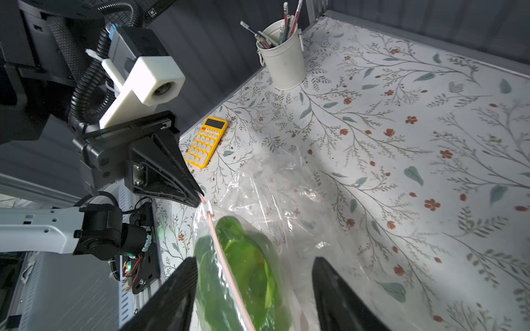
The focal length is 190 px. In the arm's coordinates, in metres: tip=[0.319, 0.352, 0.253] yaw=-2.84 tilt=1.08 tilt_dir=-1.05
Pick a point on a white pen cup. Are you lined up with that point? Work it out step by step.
White pen cup: at (283, 65)
Spot straight below the gripper: (317, 284)
Offset right in the image: about 0.002 m
Offset up in the image: about 0.396 m
Image right, in the arm's axes = (cos(yaw), sin(yaw)) = (cos(-2.84), sin(-2.84)) = (-0.955, -0.297)
Image up, in the arm's axes = (-sin(yaw), cos(yaw)) = (0.297, -0.955)
Move = offset right * image right + offset up * image up = 0.002 * (-0.955, -0.297) + 0.396 * (0.297, -0.955) = (0.116, -0.379) m
Goal = tip + move = (0.319, 0.352) + (0.116, -0.379) = (0.435, -0.027) m
Length of the move = sqrt(0.116^2 + (-0.379)^2) = 0.396 m
Lined up (within 0.02 m)? 0.396 >= 0.02, so no
